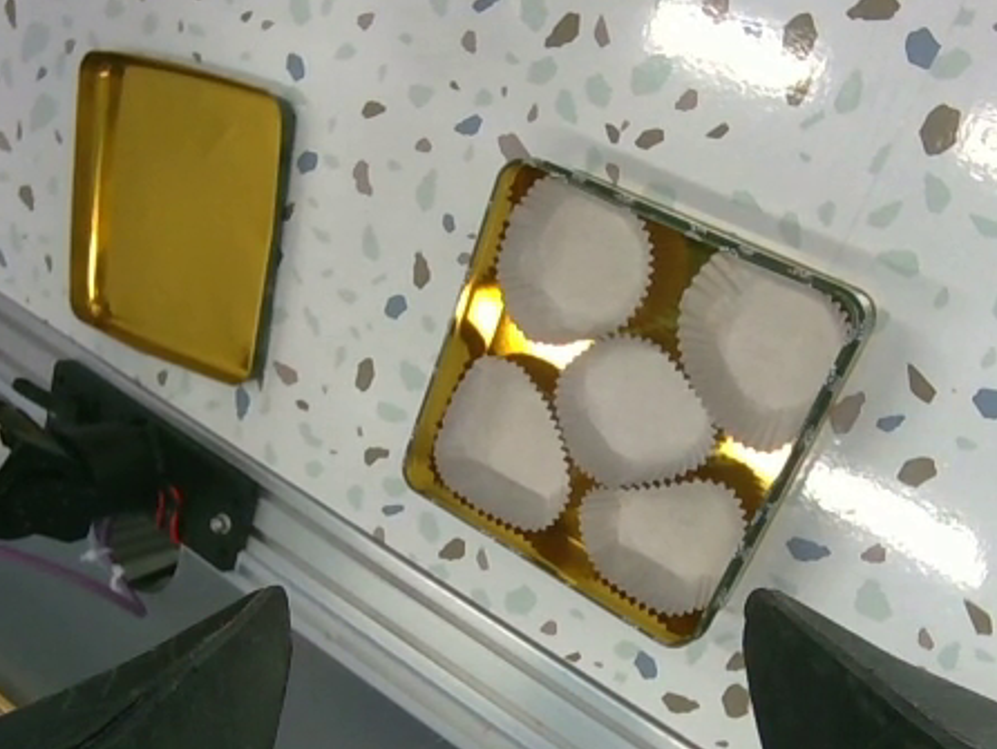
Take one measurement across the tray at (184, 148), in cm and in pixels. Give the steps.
Physical span: about 17.8 cm
Edges: (153, 354), (190, 70)
Span in pixels = sqrt((190 - 153)^2 + (354 - 70)^2) = 286 px
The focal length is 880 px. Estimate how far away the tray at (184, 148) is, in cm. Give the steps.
Distance from the camera = focal length * physical span / span in pixels = 880 * 17.8 / 286 = 54.8 cm
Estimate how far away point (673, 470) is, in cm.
40.0
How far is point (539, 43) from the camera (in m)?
0.421
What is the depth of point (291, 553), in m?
0.568
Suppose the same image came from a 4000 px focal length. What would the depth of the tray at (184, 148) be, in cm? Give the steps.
Distance from the camera = focal length * physical span / span in pixels = 4000 * 17.8 / 286 = 249.0 cm
